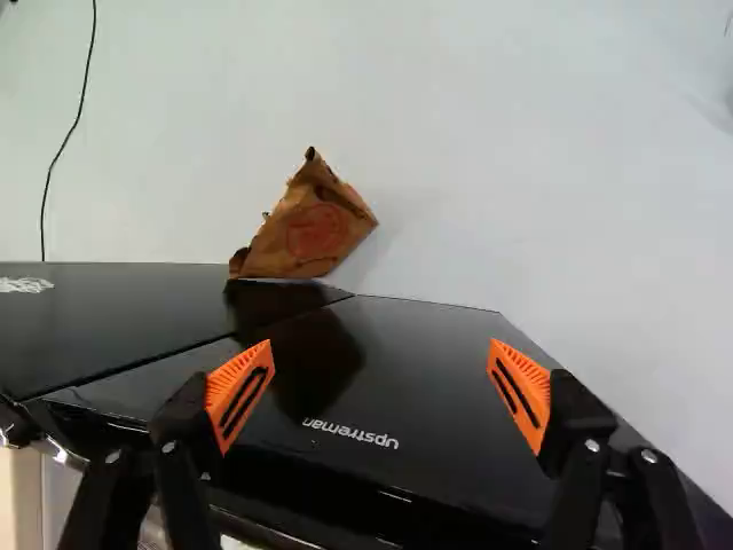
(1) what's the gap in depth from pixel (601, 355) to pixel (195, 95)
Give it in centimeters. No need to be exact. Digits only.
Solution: 31
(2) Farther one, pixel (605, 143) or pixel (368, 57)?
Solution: pixel (368, 57)
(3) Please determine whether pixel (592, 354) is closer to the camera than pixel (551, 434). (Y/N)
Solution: N
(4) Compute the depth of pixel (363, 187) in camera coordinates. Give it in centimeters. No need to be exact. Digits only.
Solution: 95
